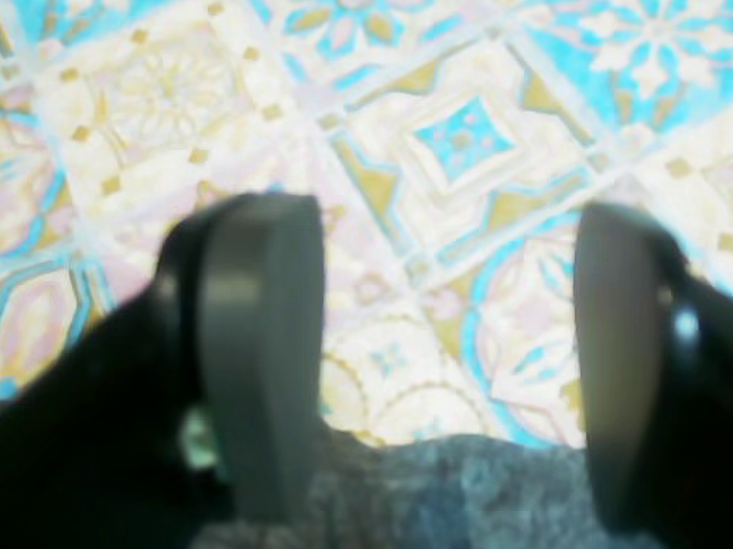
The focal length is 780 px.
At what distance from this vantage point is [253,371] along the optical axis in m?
0.087

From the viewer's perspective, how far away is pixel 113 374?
3.22 inches

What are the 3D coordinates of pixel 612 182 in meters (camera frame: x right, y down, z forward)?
(0.086, -0.032, 0.264)

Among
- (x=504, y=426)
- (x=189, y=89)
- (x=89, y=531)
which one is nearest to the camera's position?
(x=89, y=531)

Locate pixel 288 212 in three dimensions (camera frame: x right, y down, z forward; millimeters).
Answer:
(-9, -8, 99)

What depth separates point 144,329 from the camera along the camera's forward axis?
8.7 cm

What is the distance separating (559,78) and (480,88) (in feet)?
0.098

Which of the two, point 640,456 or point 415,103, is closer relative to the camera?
point 640,456

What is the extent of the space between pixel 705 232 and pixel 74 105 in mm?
248

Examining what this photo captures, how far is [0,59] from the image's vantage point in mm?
346

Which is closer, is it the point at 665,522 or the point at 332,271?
the point at 665,522

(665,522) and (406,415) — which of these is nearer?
(665,522)

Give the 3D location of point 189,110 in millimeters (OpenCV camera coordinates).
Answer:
(-68, -64, 313)

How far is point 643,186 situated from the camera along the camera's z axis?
0.261 meters

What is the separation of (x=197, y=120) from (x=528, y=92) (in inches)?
5.06

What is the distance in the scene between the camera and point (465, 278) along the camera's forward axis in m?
0.256

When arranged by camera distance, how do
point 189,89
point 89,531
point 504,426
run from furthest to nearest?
point 189,89, point 504,426, point 89,531

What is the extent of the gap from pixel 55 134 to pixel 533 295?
200 mm

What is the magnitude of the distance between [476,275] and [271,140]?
0.323ft

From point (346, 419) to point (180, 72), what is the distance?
168 millimetres

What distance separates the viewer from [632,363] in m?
0.089

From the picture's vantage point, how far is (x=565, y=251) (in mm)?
255

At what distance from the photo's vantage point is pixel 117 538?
8.0 cm
